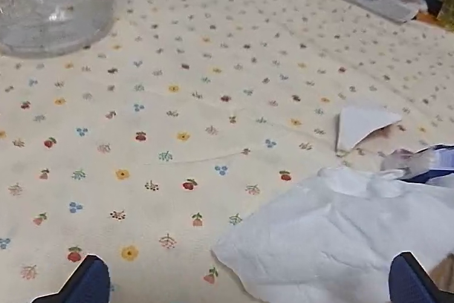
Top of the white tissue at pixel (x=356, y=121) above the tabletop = 1.9 centimetres
